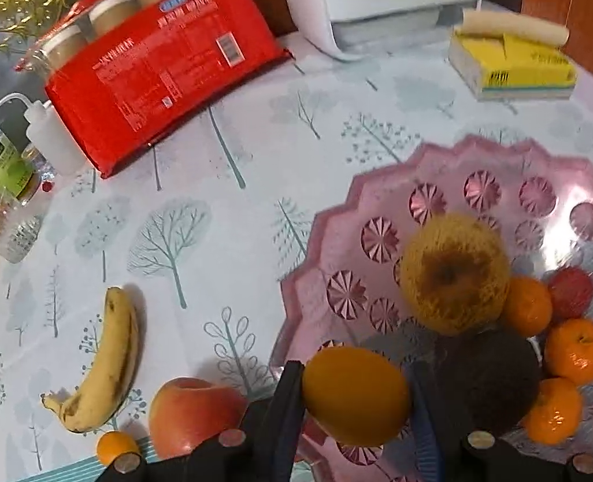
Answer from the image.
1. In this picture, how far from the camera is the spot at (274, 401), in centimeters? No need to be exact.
9 cm
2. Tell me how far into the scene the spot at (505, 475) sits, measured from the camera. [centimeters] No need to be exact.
5 cm
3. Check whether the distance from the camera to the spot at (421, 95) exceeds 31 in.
no
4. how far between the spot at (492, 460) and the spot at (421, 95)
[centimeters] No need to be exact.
39 cm
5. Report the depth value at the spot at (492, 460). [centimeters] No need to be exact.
6 cm
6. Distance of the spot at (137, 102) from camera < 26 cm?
no
